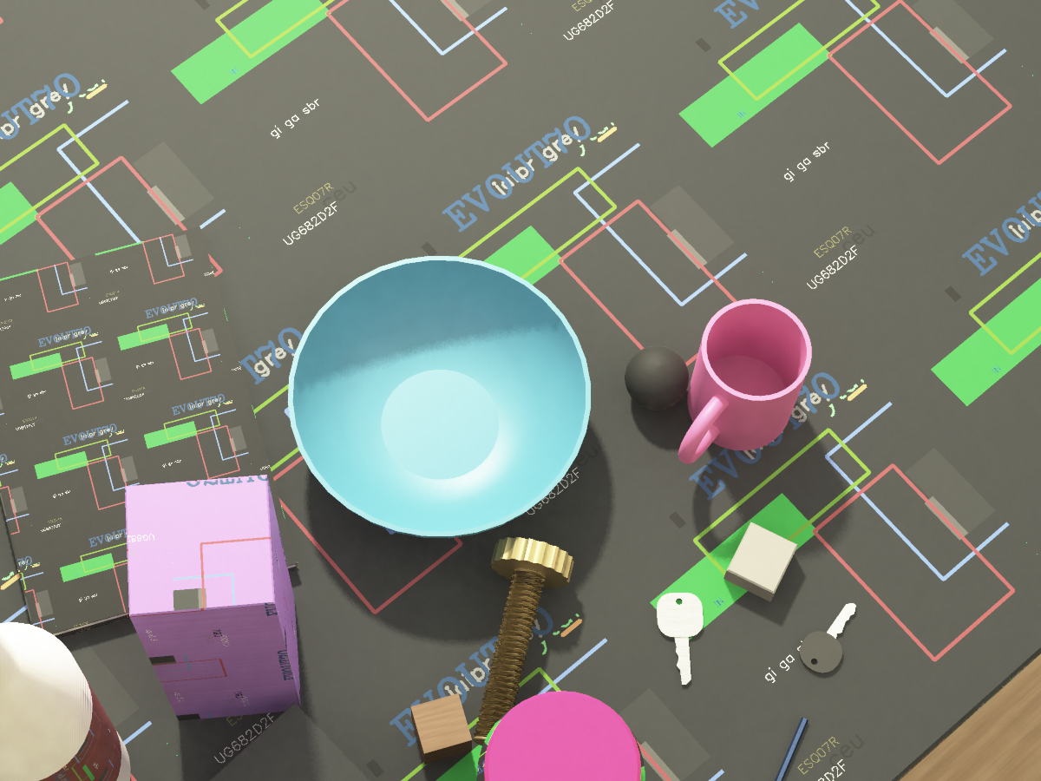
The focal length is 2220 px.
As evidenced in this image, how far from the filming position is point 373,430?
137.2cm

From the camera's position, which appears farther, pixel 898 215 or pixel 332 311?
pixel 898 215

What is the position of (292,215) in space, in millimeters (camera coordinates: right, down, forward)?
(-147, -113, 1431)

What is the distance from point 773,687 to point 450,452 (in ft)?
0.797

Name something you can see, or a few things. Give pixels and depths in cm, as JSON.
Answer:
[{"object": "key", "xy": [680, 626], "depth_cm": 133.2}, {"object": "box", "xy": [212, 595], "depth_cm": 110.7}]

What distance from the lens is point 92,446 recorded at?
4.445 feet

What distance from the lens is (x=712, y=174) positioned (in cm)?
145.2

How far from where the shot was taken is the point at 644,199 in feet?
4.736

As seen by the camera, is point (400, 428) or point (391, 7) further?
point (391, 7)

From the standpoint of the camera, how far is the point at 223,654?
1.183m

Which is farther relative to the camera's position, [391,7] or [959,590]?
[391,7]

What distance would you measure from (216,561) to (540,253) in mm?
394

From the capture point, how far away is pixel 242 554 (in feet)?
3.659

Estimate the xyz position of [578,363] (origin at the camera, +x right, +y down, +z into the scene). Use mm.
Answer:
(35, -17, 1343)

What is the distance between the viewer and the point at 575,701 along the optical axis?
117.6 centimetres

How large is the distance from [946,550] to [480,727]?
1.018 feet

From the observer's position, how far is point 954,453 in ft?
4.538

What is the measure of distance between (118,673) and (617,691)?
11.65 inches
